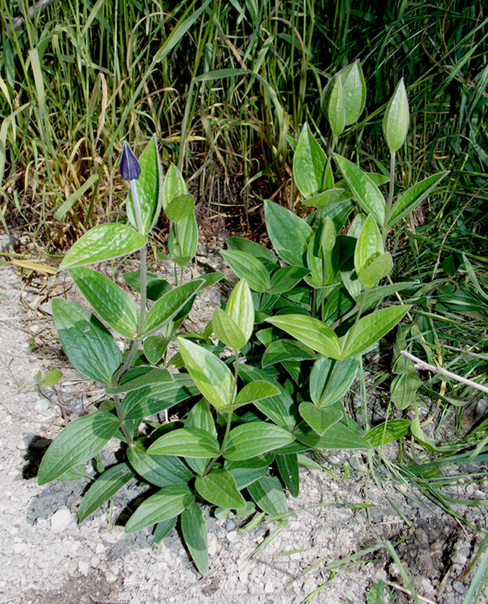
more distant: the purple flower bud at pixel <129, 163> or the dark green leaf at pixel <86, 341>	The dark green leaf.
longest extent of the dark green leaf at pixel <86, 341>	9.6 cm.
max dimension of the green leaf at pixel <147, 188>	8.4 cm.
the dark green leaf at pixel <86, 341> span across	4.5 cm.
